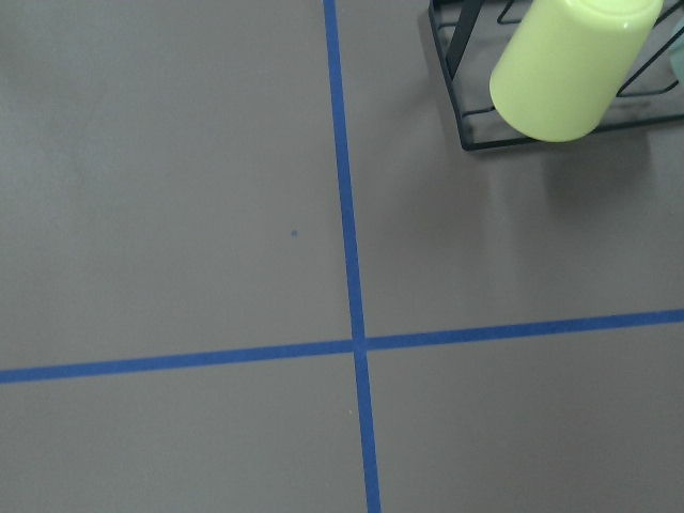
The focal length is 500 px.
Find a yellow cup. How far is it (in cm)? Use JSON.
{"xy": [561, 70], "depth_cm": 27.4}
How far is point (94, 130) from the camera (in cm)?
41.1
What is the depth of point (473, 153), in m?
0.406
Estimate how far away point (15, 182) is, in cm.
40.6
